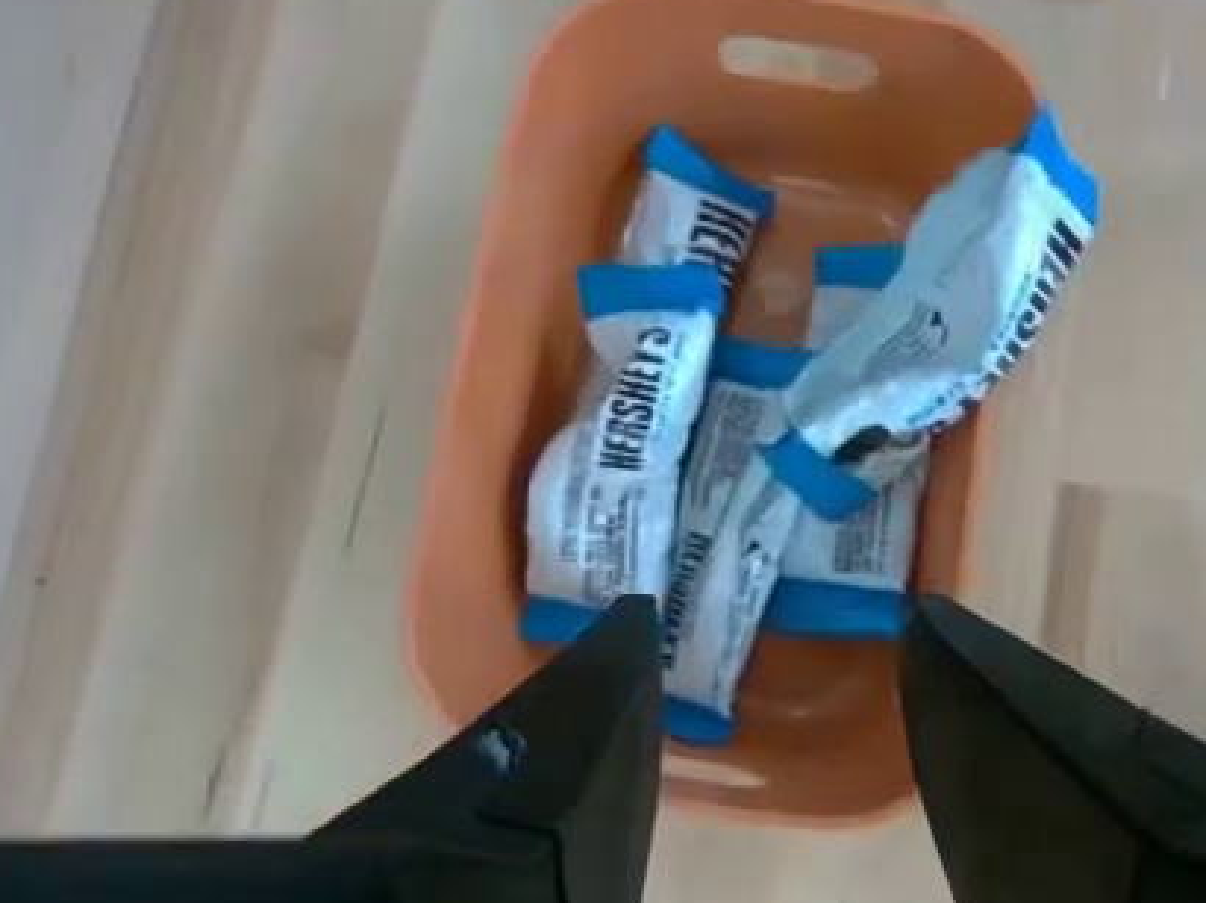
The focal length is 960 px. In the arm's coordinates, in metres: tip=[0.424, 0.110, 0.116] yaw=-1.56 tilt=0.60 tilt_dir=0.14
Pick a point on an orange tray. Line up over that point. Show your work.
Orange tray: pixel (460, 548)
Spot straight below the gripper: (803, 678)
Offset right in the picture: about -0.065 m
Offset up in the picture: about 0.022 m
Picture right, in the arm's axes = (cos(yaw), sin(yaw)) = (cos(-1.56), sin(-1.56)) = (0.011, -1.000)
Picture up, in the arm's axes = (-sin(yaw), cos(yaw)) = (1.000, 0.011)
Move = offset right * picture right + offset up * picture up = -0.065 * (0.011, -1.000) + 0.022 * (1.000, 0.011) = (0.021, 0.065) m
Goal = tip + move = (0.424, 0.110) + (0.021, 0.065) = (0.445, 0.175) m
Distance to move = sqrt(0.021^2 + 0.065^2) = 0.068 m
Already lined up (within 0.02 m)? 0.068 >= 0.02, so no
